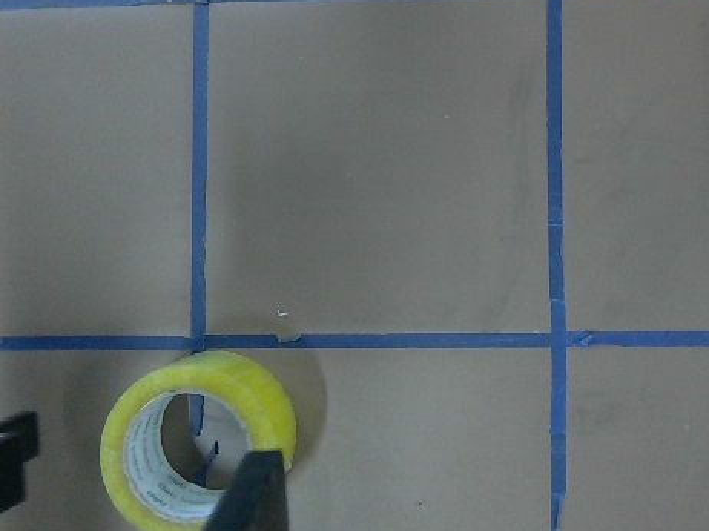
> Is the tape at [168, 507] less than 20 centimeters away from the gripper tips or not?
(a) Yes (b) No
b
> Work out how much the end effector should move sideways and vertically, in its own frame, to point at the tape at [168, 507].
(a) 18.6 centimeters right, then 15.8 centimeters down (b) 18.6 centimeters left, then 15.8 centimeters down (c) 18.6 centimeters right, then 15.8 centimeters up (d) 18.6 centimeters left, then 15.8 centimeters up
b
